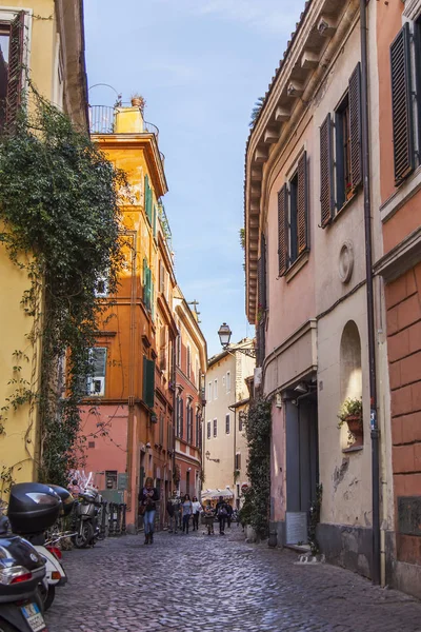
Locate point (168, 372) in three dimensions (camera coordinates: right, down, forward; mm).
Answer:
(-2007, 2718, 42875)

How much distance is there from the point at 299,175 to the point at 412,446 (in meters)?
7.58

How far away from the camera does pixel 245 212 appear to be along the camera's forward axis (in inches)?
905

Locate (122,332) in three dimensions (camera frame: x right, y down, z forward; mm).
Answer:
(-2888, 536, 29188)

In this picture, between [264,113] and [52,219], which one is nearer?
[52,219]

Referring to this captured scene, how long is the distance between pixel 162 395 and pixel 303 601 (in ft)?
95.2

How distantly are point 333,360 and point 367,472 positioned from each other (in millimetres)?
2438

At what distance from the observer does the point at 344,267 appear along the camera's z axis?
12.7 m

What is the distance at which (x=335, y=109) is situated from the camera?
13797 mm

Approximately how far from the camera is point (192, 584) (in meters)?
11.0

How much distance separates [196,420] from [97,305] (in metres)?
41.2

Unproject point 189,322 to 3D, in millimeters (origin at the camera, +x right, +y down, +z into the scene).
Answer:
(-1217, 406, 52656)

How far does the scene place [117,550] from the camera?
18500mm

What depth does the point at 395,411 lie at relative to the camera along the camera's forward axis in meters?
10.3

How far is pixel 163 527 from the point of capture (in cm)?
3853

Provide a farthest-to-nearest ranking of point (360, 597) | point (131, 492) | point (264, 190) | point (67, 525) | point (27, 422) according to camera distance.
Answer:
point (131, 492) → point (264, 190) → point (67, 525) → point (27, 422) → point (360, 597)

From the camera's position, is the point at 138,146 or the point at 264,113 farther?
the point at 138,146

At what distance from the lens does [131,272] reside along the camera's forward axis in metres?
29.5

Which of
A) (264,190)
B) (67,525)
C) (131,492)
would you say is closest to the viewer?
(67,525)

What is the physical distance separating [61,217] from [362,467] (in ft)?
17.9

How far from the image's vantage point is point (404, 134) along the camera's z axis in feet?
33.3

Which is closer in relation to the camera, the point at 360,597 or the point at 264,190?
the point at 360,597

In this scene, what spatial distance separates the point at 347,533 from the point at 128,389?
1754 cm
